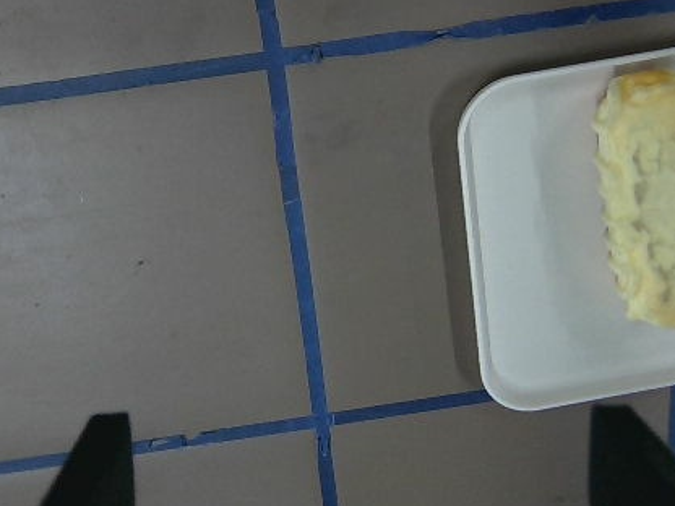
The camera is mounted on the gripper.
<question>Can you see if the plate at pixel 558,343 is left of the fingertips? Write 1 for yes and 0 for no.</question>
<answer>0</answer>
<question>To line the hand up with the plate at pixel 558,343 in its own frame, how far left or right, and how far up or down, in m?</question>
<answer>right by 0.151 m and down by 0.093 m</answer>
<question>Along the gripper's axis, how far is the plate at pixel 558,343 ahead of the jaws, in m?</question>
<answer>0.311 m</answer>
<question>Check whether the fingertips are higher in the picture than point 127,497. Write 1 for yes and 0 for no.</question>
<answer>1</answer>
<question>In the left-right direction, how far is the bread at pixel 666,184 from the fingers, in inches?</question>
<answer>right by 7.2 in</answer>
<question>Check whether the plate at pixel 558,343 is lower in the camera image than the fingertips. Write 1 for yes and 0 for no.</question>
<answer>0</answer>
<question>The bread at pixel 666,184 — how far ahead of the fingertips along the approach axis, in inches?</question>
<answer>9.6 in</answer>
